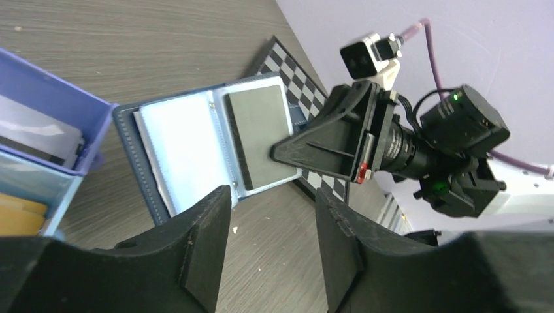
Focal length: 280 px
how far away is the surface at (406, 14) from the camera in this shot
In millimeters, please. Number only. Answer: 659
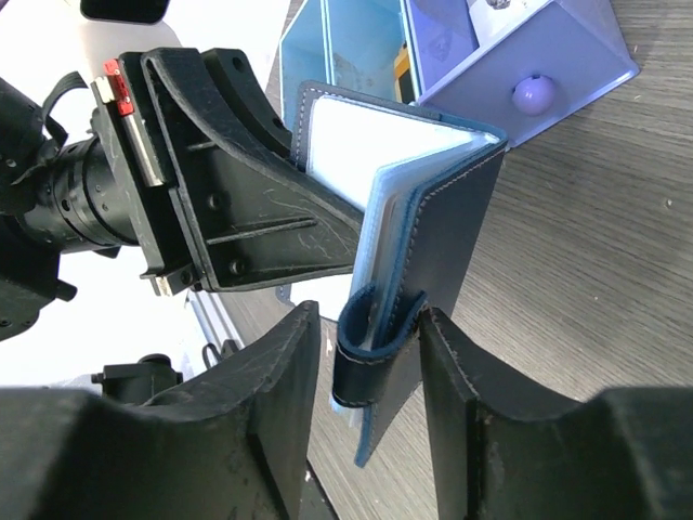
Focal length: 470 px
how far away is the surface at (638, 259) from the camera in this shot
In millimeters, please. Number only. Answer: 201
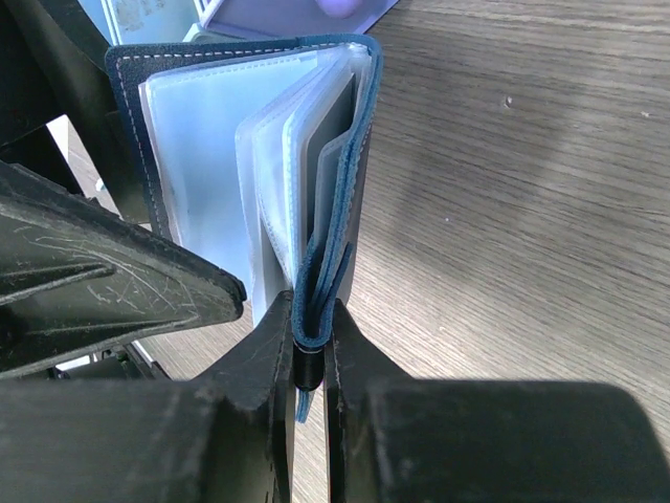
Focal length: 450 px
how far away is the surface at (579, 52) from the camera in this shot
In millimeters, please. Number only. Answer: 154
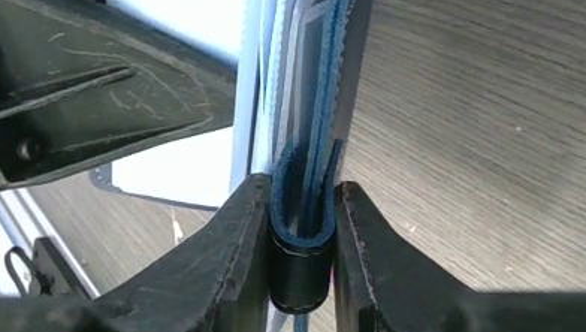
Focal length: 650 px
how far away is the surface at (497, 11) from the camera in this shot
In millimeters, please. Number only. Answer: 221
